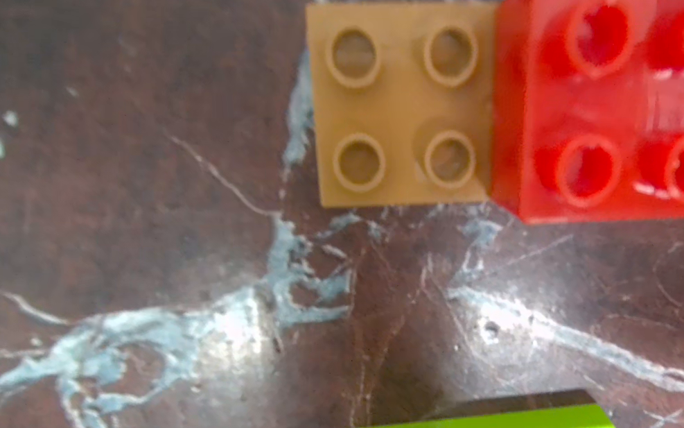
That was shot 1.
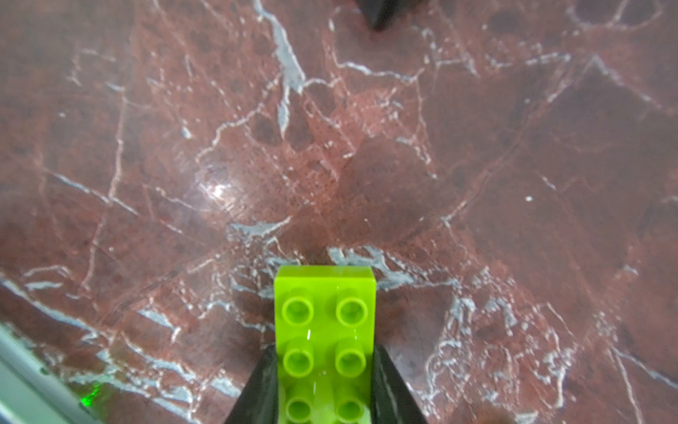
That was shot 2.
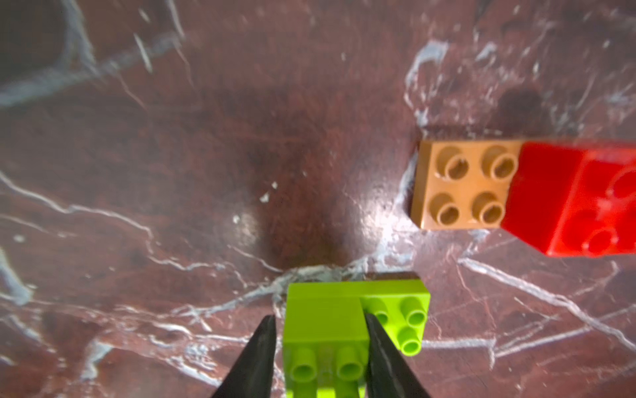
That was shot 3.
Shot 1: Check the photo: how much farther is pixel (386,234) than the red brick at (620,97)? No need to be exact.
4 centimeters

